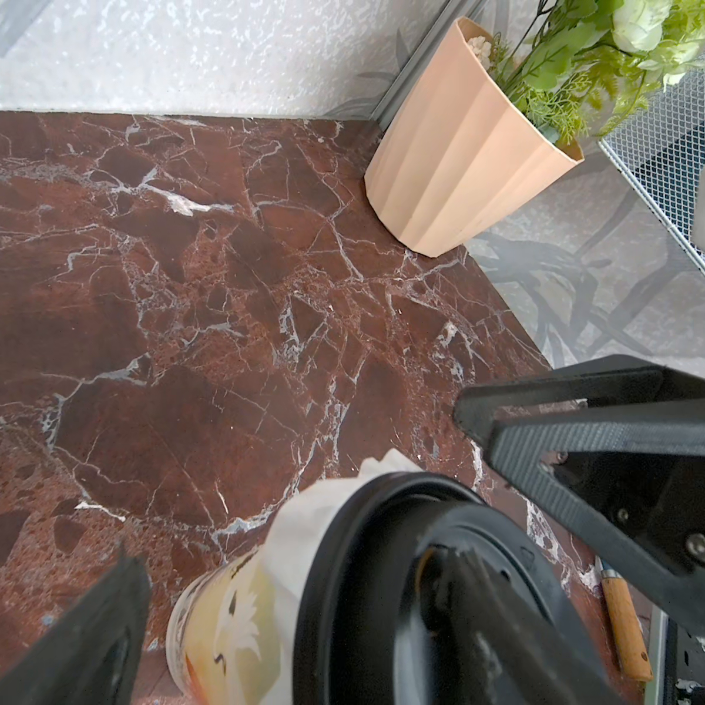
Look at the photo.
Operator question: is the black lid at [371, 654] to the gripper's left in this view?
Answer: No.
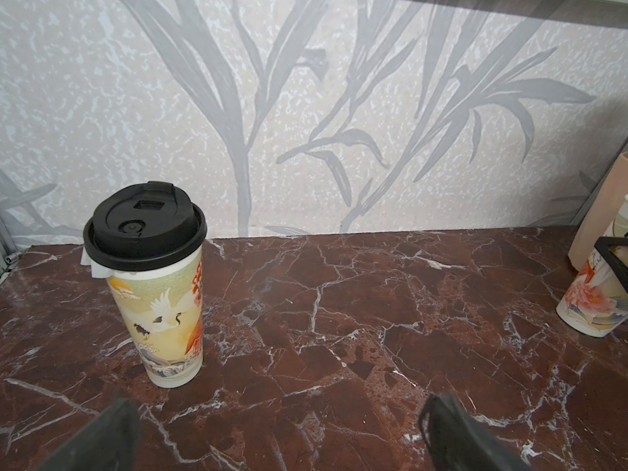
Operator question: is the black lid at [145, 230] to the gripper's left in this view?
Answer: Yes.
